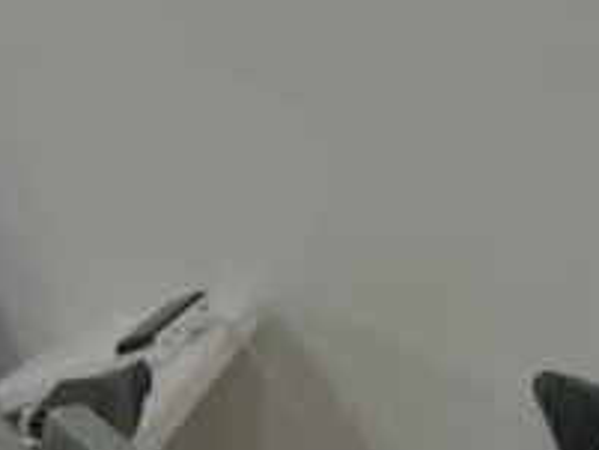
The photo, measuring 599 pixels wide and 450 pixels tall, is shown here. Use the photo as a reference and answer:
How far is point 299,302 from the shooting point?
28.70 inches

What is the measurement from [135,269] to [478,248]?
0.26 metres

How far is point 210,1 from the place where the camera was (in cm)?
68.9

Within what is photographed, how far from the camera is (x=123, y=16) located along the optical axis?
71.1cm

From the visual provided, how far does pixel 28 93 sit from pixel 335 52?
24.7cm

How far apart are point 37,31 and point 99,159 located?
108mm

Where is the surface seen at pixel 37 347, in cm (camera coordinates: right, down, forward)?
(-21.2, 9.7, 80.4)

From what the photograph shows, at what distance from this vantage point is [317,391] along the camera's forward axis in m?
0.74

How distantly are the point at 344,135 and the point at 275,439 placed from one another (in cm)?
24.4

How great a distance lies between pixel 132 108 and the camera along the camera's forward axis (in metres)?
0.73

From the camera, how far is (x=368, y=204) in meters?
0.69

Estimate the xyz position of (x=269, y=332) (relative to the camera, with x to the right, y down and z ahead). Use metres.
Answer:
(-0.022, 0.079, 0.743)

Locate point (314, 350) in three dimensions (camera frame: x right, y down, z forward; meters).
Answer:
(0.011, 0.091, 0.736)

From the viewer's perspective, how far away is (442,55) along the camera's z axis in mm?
652

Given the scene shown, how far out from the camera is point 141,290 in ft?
2.51

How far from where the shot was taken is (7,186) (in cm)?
77.7

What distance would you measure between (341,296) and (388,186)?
0.09 m

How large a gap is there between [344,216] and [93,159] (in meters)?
0.20
